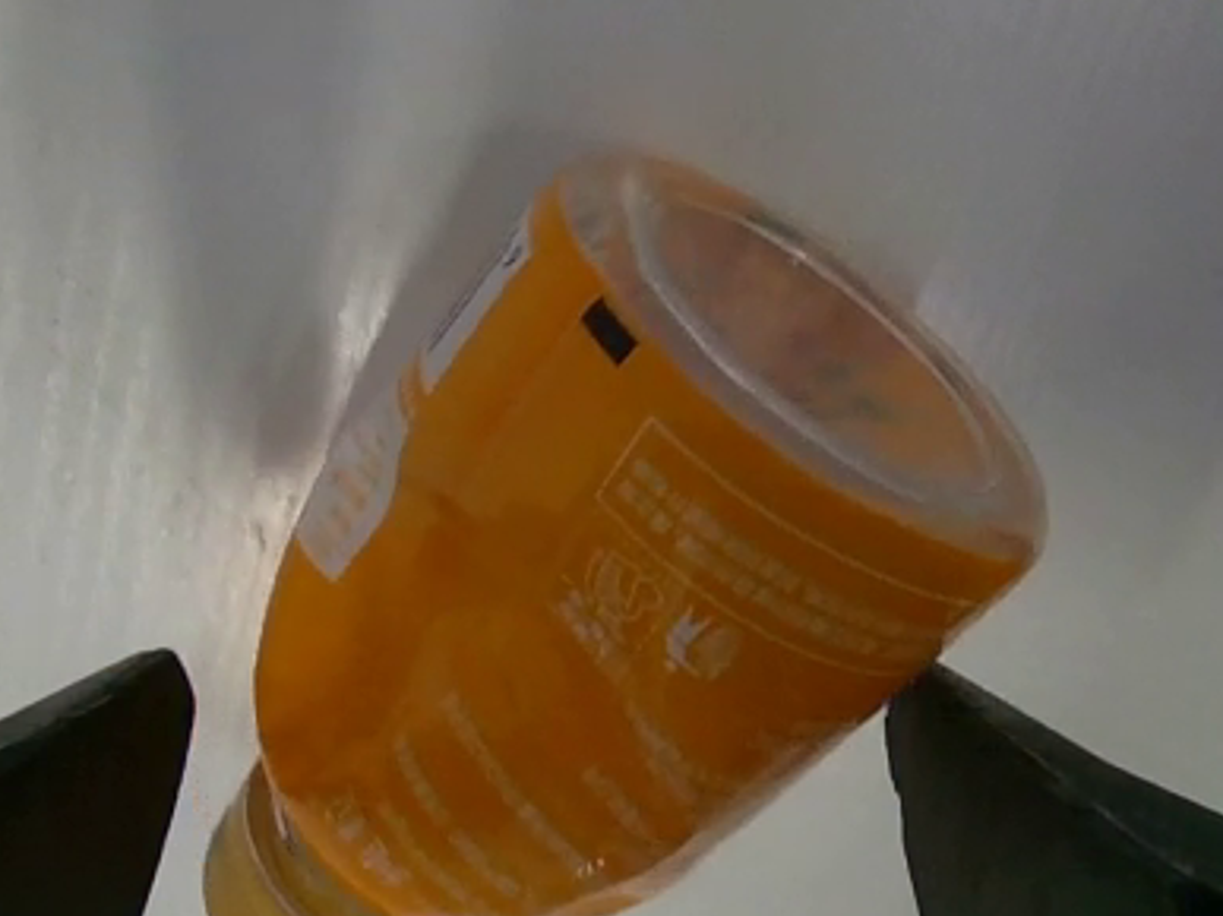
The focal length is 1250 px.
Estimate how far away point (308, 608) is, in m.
0.131
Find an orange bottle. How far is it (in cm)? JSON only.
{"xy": [633, 604], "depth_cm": 11.2}
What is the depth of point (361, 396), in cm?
16.4
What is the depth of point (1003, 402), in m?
0.164
